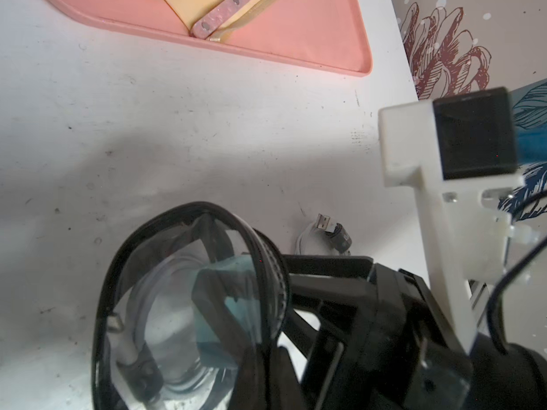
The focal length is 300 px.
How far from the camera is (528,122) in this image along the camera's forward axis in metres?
0.504

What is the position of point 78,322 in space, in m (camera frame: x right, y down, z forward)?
(-0.100, 0.056, 0.151)

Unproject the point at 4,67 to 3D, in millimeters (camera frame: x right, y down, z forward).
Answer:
(-138, -66, 144)

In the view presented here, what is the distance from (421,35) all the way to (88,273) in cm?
68.0

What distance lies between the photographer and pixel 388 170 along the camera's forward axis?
0.401 ft

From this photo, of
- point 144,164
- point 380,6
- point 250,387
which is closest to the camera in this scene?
point 250,387

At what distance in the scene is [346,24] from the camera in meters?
0.393

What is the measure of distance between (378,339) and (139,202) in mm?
148

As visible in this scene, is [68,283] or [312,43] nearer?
[68,283]

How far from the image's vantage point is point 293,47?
0.307 metres

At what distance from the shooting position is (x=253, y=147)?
0.825 ft

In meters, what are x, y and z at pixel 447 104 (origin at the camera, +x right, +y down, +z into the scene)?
(0.067, -0.037, 0.115)

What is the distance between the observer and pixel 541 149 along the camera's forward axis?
0.112 meters

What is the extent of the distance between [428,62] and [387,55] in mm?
166

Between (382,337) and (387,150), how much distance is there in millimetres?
66

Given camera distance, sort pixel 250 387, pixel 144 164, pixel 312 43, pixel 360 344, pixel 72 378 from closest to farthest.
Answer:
pixel 250 387, pixel 360 344, pixel 72 378, pixel 144 164, pixel 312 43

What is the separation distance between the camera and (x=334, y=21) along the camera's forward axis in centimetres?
37.2

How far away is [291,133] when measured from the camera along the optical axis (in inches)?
11.34

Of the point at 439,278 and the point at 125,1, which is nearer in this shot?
the point at 439,278

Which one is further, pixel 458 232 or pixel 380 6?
pixel 380 6

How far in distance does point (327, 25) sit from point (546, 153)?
317mm

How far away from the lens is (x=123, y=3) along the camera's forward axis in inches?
7.41

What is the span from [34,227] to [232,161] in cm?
13.1
